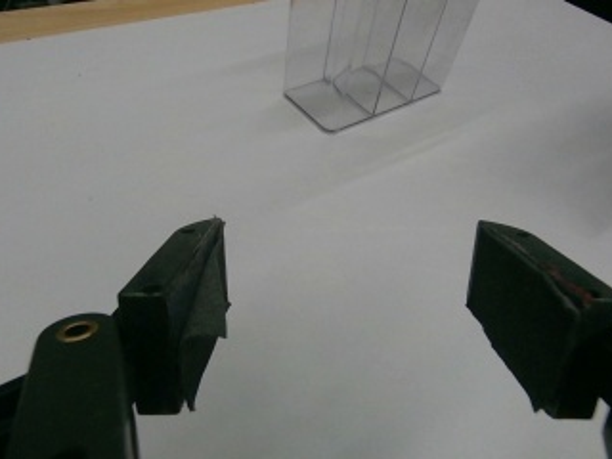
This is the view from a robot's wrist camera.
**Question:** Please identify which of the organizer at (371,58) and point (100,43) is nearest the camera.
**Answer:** the organizer at (371,58)

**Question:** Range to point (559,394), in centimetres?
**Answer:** 7.0 cm

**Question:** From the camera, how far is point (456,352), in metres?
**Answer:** 0.197 m

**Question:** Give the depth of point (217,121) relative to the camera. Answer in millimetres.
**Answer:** 286 mm

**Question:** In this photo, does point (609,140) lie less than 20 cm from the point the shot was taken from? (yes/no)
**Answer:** no

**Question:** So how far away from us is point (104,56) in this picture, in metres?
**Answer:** 0.320 m

